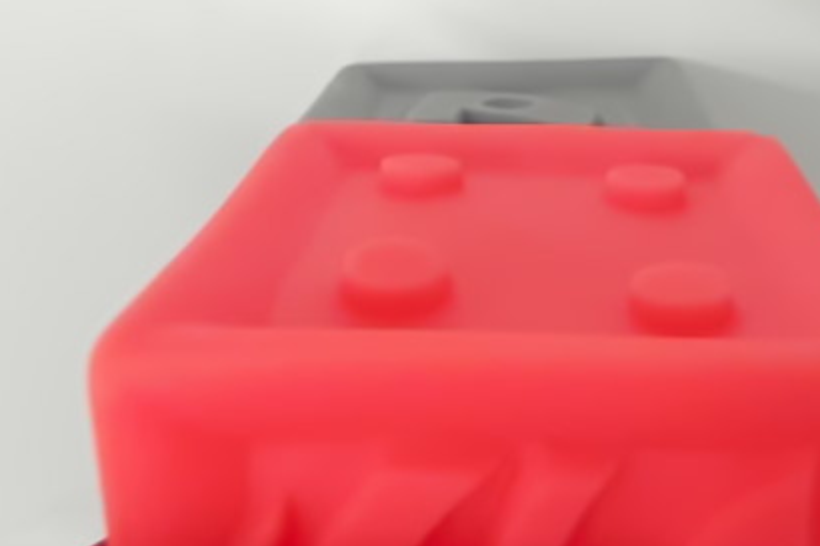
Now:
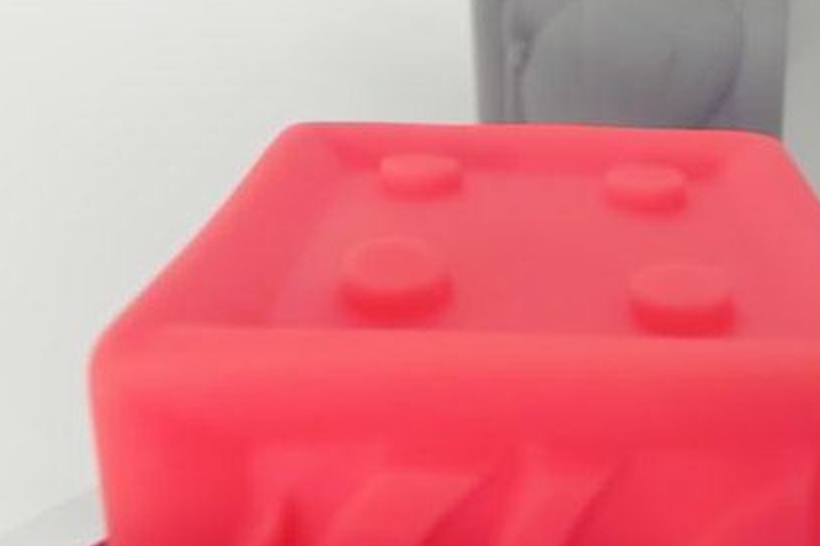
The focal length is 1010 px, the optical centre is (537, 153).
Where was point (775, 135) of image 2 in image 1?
hidden
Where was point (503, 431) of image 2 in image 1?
moved
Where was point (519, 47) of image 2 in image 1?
hidden
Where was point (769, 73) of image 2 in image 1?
hidden
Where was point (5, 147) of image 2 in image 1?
out of view
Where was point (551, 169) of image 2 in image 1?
moved
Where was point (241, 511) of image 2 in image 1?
moved
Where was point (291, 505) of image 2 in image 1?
moved
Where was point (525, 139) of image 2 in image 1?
moved
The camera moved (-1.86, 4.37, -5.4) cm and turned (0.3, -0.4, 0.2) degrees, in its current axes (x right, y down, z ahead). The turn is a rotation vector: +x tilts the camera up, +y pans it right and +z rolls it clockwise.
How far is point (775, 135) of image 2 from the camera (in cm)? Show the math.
In image 1: hidden, so can't triangulate
Depth by eye ≈ 17.9 cm
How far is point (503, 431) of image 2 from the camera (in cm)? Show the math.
In image 1: it moved, so can't triangulate
Depth by eye ≈ 6.6 cm
